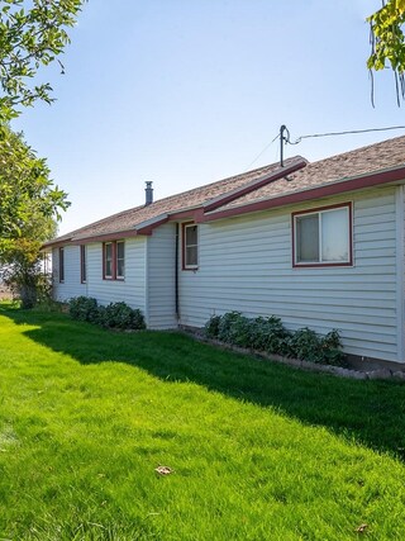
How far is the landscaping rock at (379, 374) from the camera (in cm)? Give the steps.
Opposite edges: (367, 374), (392, 374)
Real size ~ 37.0 cm
Size in pixels = 392 - 367 = 25 px
Focal length ~ 430 px
Distance from the camera = focal length * real size / size in pixels = 430 * 37.0 / 25 = 636.4 cm
